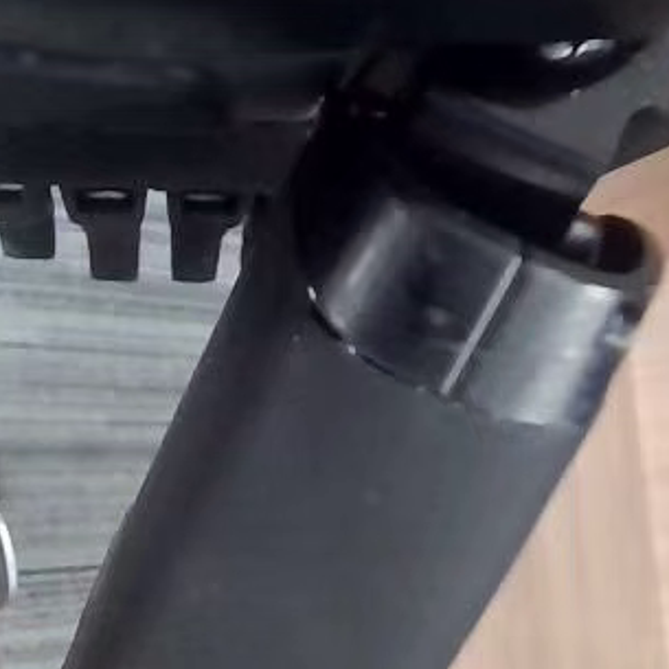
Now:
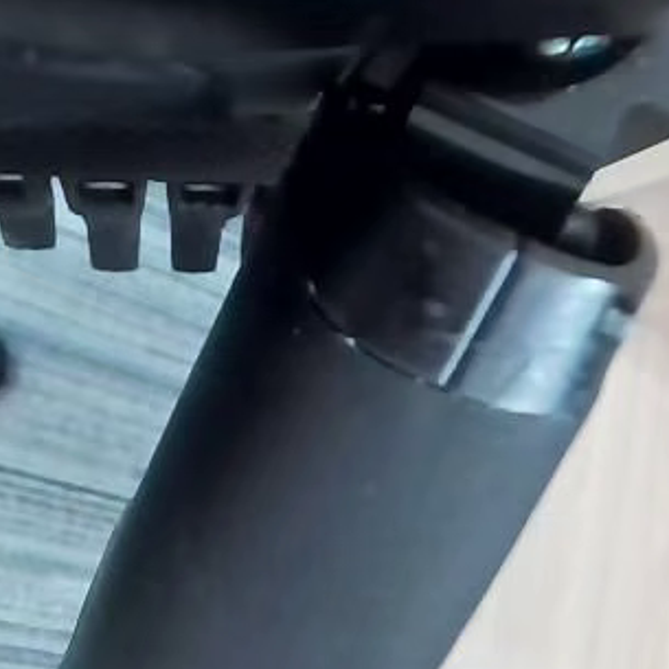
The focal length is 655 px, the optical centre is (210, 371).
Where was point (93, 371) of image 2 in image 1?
[64, 459]
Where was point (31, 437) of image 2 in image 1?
[26, 537]
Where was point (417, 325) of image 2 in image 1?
on the gripper
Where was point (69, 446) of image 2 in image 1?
[62, 534]
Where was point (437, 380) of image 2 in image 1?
moved
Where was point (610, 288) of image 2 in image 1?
on the gripper
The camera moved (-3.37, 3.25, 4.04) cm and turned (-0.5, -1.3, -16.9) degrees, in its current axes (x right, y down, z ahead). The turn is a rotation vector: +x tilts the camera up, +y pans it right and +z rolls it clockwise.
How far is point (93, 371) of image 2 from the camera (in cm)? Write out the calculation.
Same point in image 1: (64, 459)
Lens distortion: small
With the camera's turn undone = (64, 459) rotated by (0.5, 1.3, 16.9) degrees = (61, 409)
Disparity in y = 409 - 371 = 38 px
Pixels from centre = 409 - 371 = 38 px
Depth = (focal length * move down - pixels from centre * move ahead) / disparity = (655 * 3.25 - 38 * 4.04) / 38 = (2128.75 - 153.52) / 38 = 1975.23 / 38 = 52.0 cm
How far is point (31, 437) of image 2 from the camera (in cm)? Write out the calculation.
Same point in image 1: (26, 537)
Lens distortion: small
With the camera's turn undone = (26, 537) rotated by (0.5, 1.3, 16.9) degrees = (3, 472)
Disparity in y = 472 - 437 = 35 px
Pixels from centre = 472 - 371 = 101 px
Depth = (focal length * move down - pixels from centre * move ahead) / disparity = (655 * 3.25 - 101 * 4.04) / 35 = (2128.75 - 408.04) / 35 = 1720.71 / 35 = 49.2 cm
